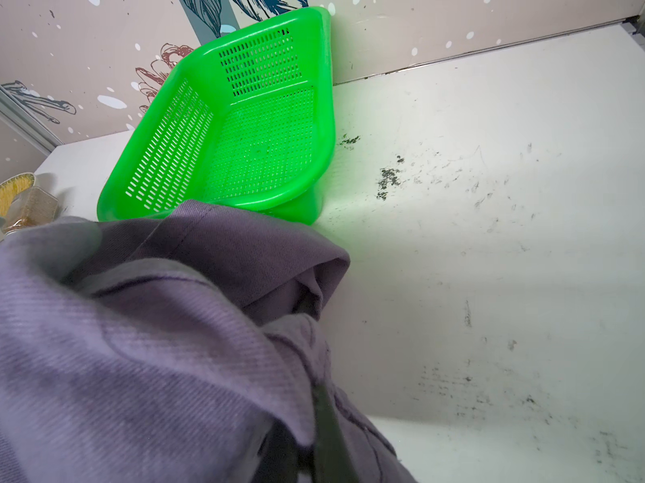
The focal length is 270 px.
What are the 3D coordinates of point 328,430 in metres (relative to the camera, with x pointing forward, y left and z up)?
(0.070, -0.001, -0.045)

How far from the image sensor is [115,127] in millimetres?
634

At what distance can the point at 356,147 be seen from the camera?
371 mm

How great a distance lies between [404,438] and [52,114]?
37.05 inches

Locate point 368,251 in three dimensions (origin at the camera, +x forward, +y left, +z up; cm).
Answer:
(28.5, -4.6, -1.0)

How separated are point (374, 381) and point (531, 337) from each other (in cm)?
12.1

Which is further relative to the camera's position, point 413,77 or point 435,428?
point 413,77

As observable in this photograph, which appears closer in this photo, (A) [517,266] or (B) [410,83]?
(A) [517,266]

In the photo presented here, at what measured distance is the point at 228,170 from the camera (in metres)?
0.407

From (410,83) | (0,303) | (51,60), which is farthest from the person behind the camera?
(51,60)

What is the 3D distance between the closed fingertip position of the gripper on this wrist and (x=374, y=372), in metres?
0.147

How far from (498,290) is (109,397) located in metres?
0.264

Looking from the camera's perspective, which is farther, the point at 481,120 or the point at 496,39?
the point at 496,39

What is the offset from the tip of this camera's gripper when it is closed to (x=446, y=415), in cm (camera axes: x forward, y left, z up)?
(10.7, -9.4, -6.6)

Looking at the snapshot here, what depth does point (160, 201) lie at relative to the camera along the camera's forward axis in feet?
1.122

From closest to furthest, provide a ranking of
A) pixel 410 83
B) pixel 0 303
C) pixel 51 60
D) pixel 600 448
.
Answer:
1. pixel 0 303
2. pixel 600 448
3. pixel 410 83
4. pixel 51 60

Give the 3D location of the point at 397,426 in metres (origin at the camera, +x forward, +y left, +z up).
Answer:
(0.205, -0.054, -0.126)

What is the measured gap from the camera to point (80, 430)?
0.061m

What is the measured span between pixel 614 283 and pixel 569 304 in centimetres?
3.6

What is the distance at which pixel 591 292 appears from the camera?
22.2 cm

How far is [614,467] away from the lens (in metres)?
0.173

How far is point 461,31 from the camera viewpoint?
0.425 metres

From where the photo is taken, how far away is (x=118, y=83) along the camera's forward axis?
0.547 m

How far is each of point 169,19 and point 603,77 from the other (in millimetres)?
624

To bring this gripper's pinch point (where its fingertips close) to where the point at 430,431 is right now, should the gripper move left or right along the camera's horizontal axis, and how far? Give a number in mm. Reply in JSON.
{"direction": "right", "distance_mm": 82}

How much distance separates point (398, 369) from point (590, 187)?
23.7cm

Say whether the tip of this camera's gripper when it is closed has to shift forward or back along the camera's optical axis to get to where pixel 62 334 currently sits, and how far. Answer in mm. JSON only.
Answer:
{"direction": "back", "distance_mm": 32}
